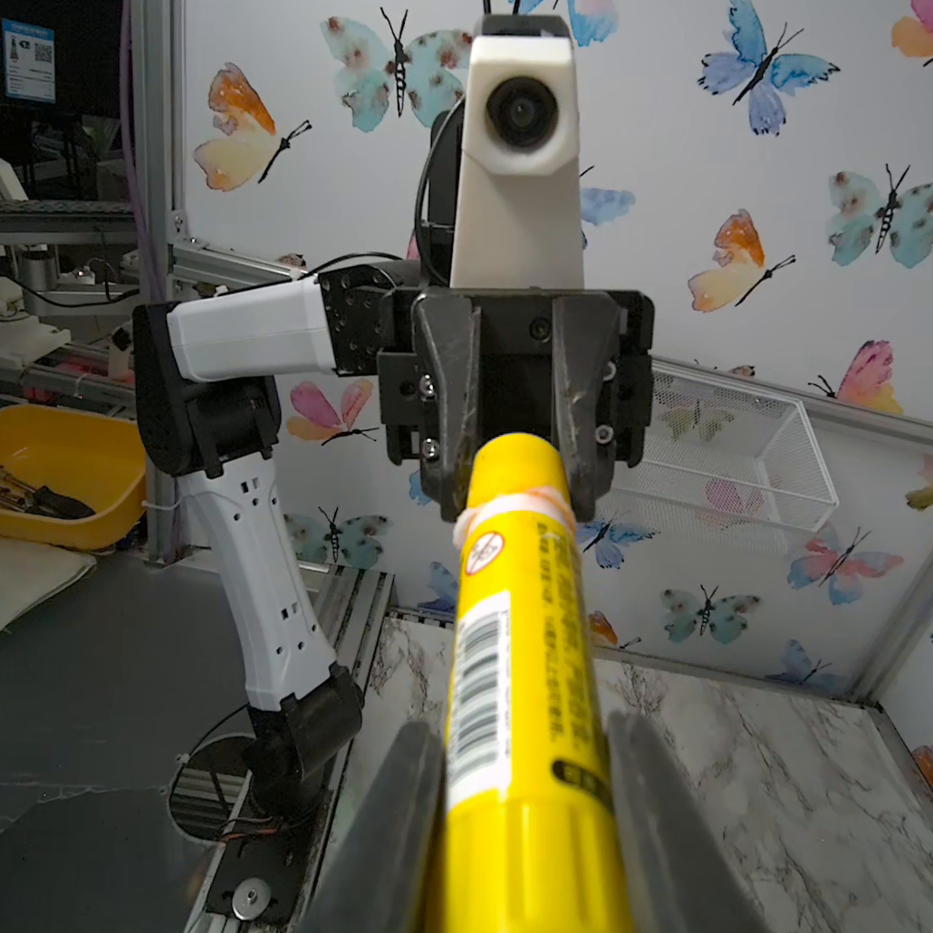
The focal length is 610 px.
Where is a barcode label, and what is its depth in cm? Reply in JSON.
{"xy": [478, 743], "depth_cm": 7.5}
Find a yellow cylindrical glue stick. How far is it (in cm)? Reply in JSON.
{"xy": [533, 882], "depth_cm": 6.0}
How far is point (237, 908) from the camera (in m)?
0.494
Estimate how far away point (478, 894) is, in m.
0.061
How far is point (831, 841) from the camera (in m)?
0.697
